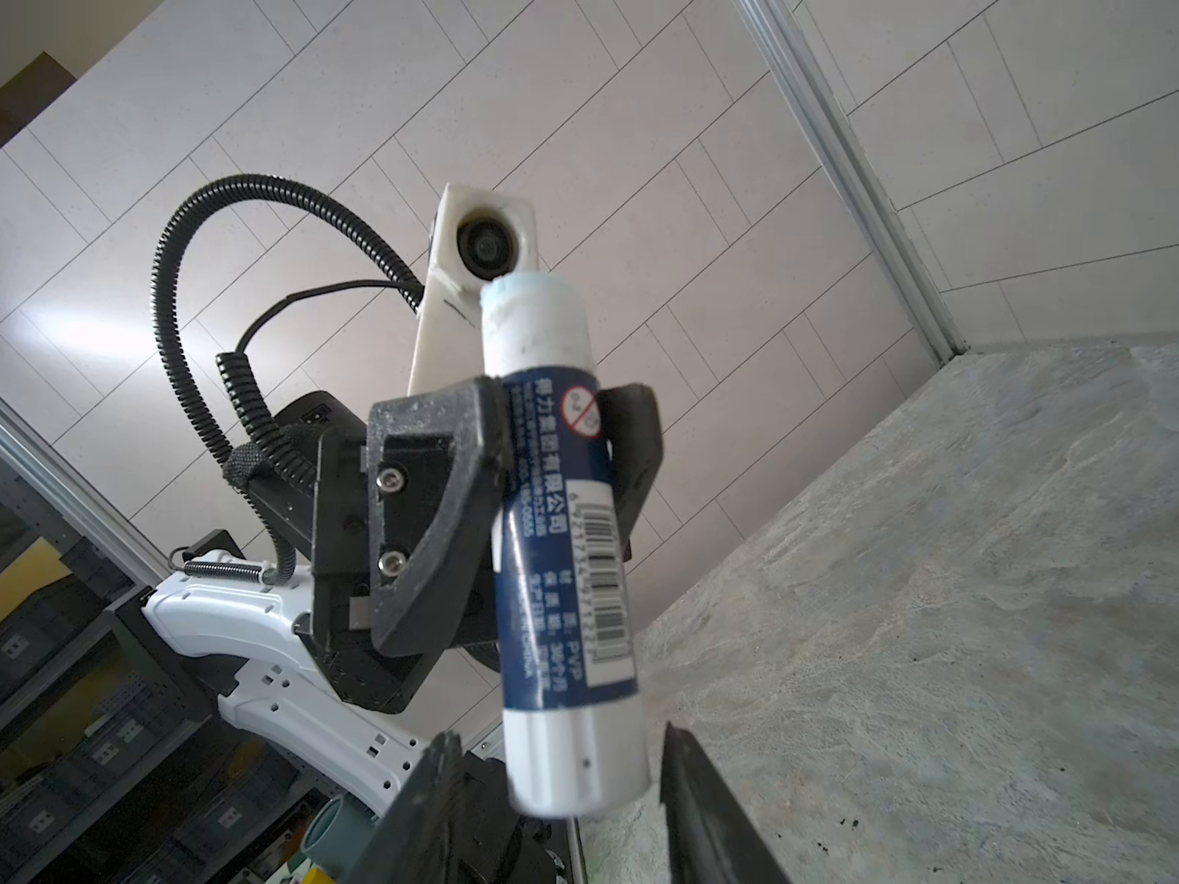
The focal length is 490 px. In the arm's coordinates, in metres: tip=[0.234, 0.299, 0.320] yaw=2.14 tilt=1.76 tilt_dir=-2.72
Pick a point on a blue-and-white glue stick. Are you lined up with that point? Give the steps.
Blue-and-white glue stick: pixel (575, 728)
Spot straight below the gripper: (555, 761)
Error right in the picture ~ 0.012 m
Error up in the picture ~ -0.011 m (measured parallel to the ground, though from here the point appears above the landing spot)
Picture right, in the arm's axes = (cos(yaw), sin(yaw)) = (cos(2.14), sin(2.14)) = (-0.539, 0.842)
Picture up, in the arm's axes = (-sin(yaw), cos(yaw)) = (-0.842, -0.539)
Move = error right * picture right + error up * picture up = 0.012 * (-0.539, 0.842) + (-0.011) * (-0.842, -0.539) = (0.003, 0.016) m
New position = tip + move = (0.234, 0.299) + (0.003, 0.016) = (0.237, 0.315) m
Distance to move = sqrt(0.003**2 + 0.016**2) = 0.016 m
Lined up (within 0.02 m)? 0.016 < 0.02, so yes
